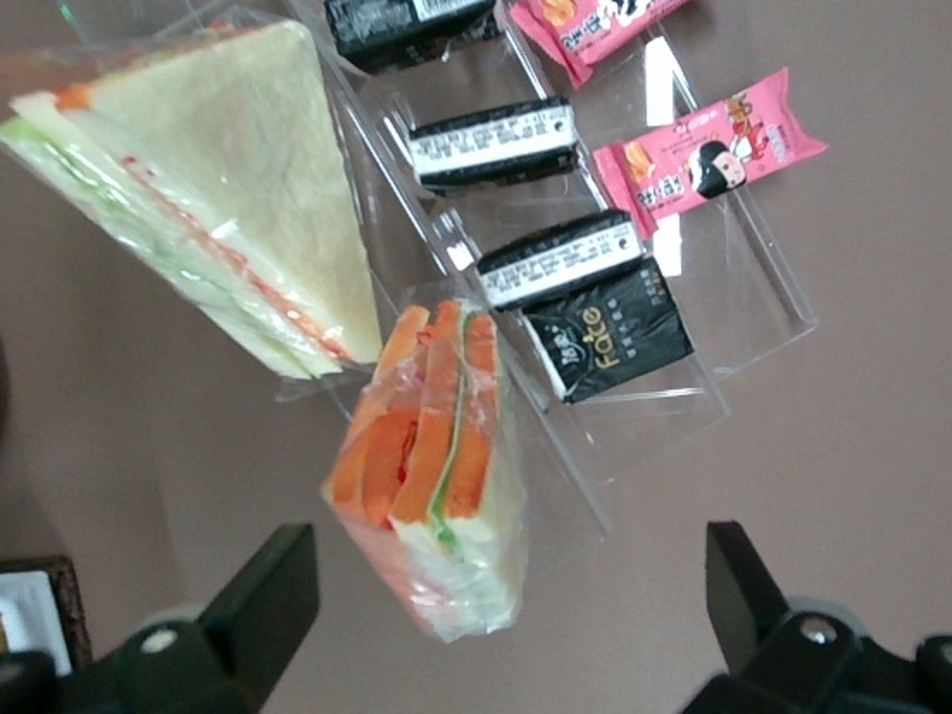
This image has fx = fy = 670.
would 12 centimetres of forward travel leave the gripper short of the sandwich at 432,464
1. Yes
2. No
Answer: 2.
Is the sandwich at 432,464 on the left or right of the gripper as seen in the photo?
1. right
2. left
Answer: 2.
